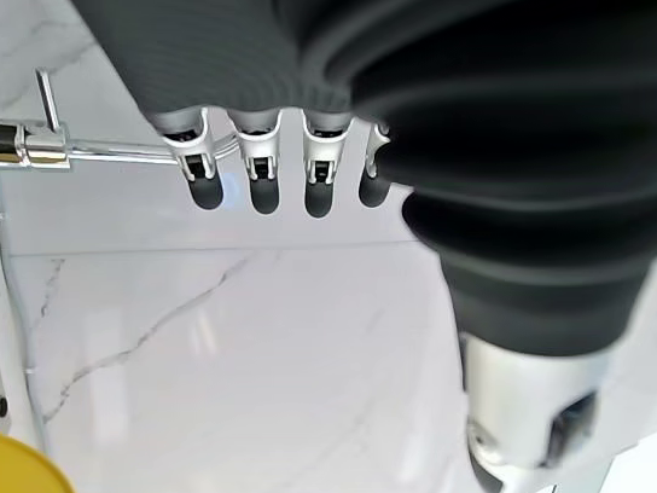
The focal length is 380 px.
Query: I need to know which of the surface at (544, 39) and the surface at (73, 282) is farther from the camera.
1) the surface at (73, 282)
2) the surface at (544, 39)
Result: 1
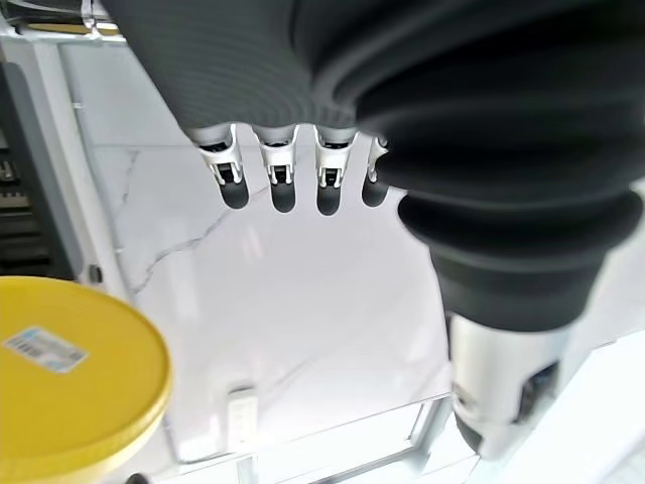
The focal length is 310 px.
Query: I need to know which of the surface at (212, 244) and the surface at (473, 387) is farther from the camera.
1) the surface at (212, 244)
2) the surface at (473, 387)
Result: 1
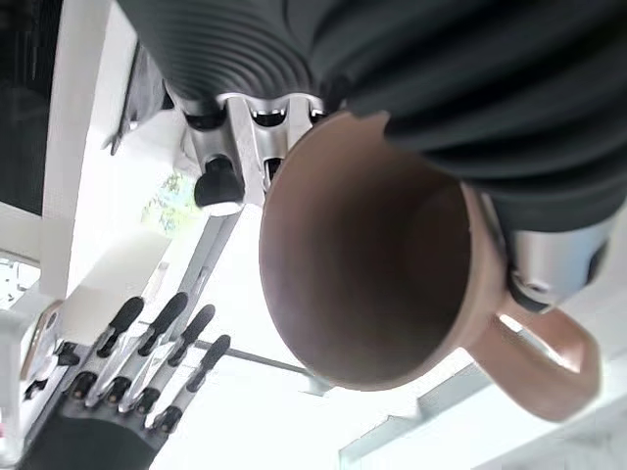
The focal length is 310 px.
Query: I need to know which of the surface at (388, 347) and the surface at (99, 190) is farther from the camera.
1) the surface at (99, 190)
2) the surface at (388, 347)
Result: 1
